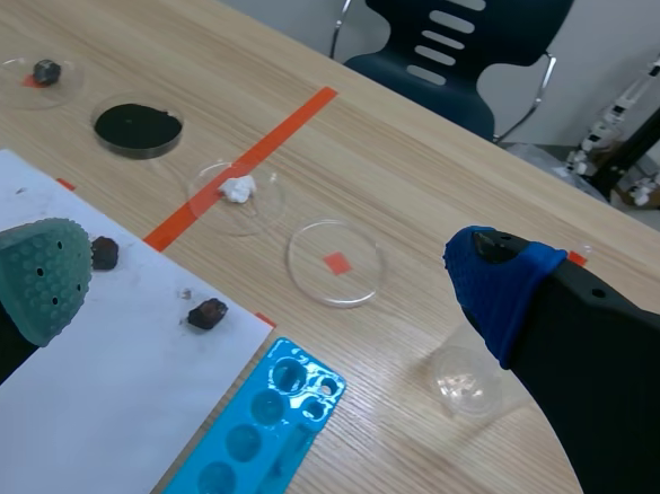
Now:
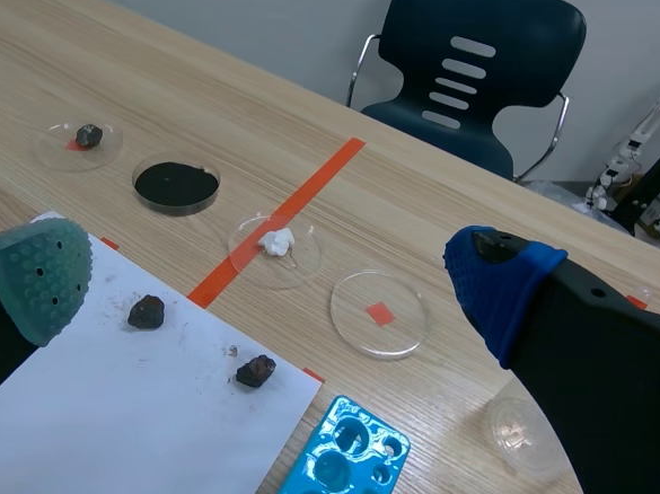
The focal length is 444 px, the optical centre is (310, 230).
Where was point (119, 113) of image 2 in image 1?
[80, 50]
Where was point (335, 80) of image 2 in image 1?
[318, 28]
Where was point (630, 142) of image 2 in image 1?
[614, 107]
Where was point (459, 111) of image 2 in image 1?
[445, 66]
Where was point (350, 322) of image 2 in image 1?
[306, 270]
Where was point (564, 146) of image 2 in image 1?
[547, 108]
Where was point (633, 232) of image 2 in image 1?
[609, 198]
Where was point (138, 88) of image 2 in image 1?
[102, 24]
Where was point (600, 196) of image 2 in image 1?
[581, 161]
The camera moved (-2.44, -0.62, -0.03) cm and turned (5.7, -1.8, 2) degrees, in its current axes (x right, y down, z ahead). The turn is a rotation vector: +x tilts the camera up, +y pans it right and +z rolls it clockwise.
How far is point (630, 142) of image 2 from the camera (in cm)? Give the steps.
Same point in image 1: (614, 107)
Lens distortion: small
Without the rotation = (614, 107) rotated by (-5.7, 1.8, -2) degrees = (624, 141)
Disparity in x = 624 - 630 = -6 px, too small to triangulate
Estimated depth ≈ 153.3 cm
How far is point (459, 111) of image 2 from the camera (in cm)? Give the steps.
Same point in image 1: (445, 66)
Lens distortion: small
Without the rotation = (445, 66) rotated by (-5.7, 1.8, -2) degrees = (451, 109)
Disparity in x = 451 - 459 = -8 px, too small to triangulate
Estimated depth ≈ 120.0 cm
